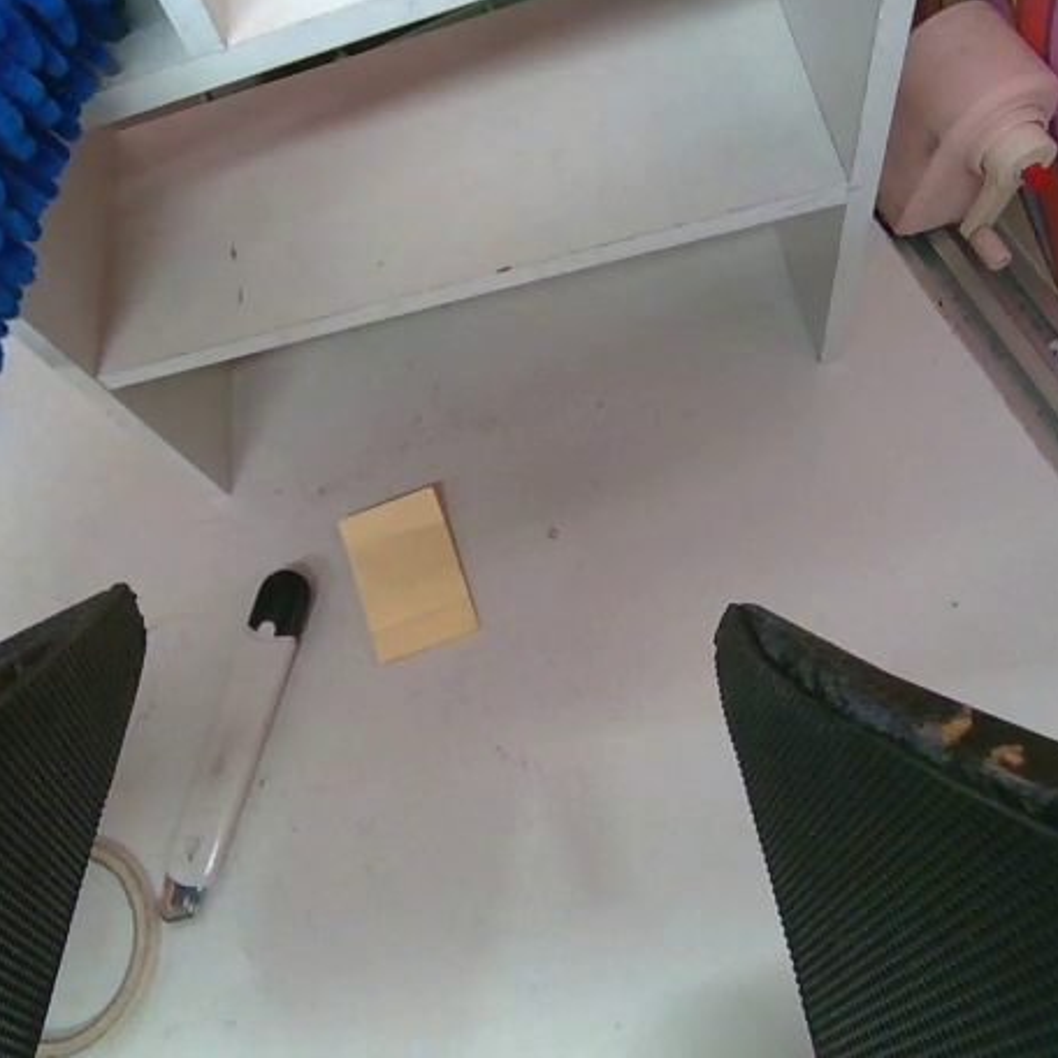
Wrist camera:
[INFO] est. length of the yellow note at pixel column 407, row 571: 8 cm
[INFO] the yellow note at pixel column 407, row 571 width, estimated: 5 cm
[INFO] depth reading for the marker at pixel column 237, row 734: 43 cm
